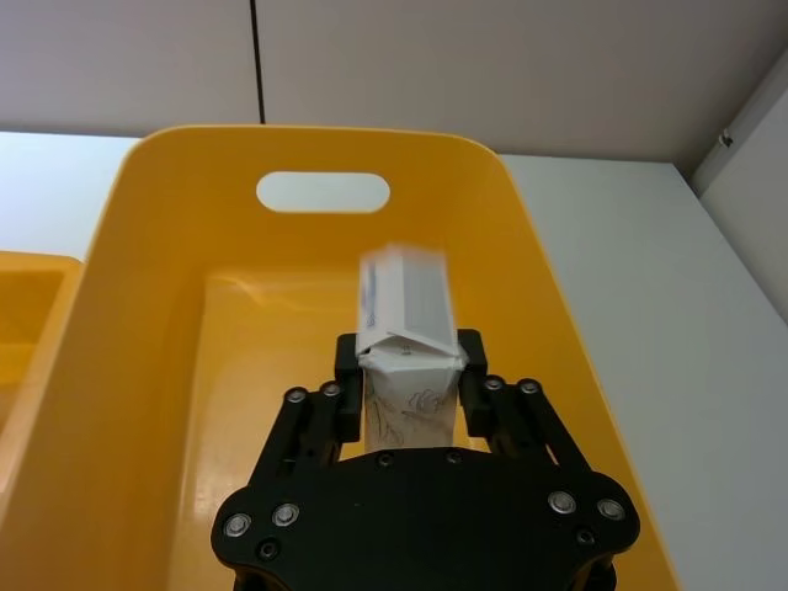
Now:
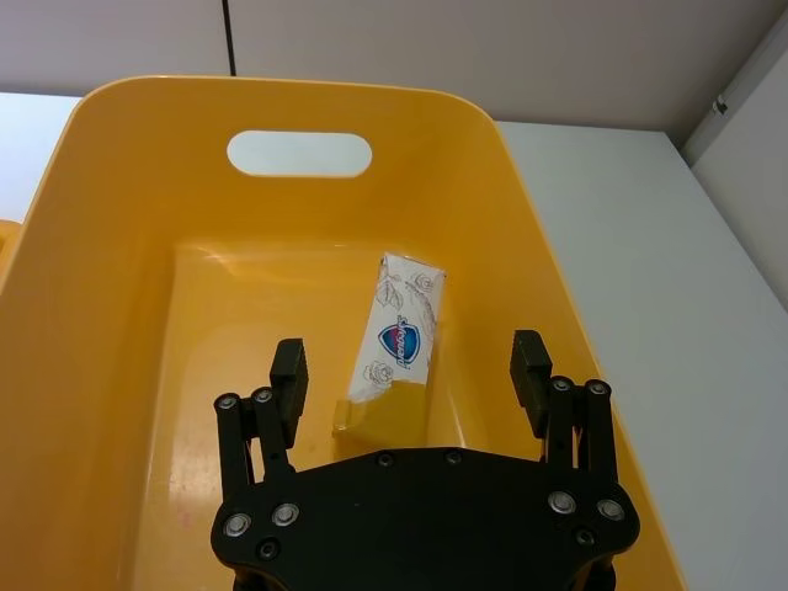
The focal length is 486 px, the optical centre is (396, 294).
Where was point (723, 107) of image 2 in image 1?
[728, 141]
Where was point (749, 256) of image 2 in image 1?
[759, 283]
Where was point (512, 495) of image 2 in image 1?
on the gripper
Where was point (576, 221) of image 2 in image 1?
[587, 251]
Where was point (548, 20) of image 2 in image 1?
[556, 65]
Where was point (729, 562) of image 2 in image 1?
[745, 587]
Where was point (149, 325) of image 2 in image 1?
[188, 357]
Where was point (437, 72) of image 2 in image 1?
[452, 113]
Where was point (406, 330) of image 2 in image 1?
moved
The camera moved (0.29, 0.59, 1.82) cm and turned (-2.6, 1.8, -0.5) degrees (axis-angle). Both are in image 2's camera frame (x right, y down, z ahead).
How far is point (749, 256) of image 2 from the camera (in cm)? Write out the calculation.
Match in image 1: (759, 283)
Lens distortion: small
With the camera's turn undone = (759, 283) rotated by (2.6, -1.8, 0.5) degrees = (737, 264)
Parallax in x = 737 - 749 = -12 px
Pixels from centre = 737 - 396 = 341 px
Depth = (focal length · move right - pixels from centre · move ahead) / parallax = (486 · 0.29 - 341 · 1.82) / (-12) = (140.94 - 620.62) / (-12) = -479.68 / (-12) = 40.0 cm
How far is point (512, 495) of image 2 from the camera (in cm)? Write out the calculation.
Match in image 1: it moves with the camera, so can't triangulate
Estimated depth ≈ 10.8 cm
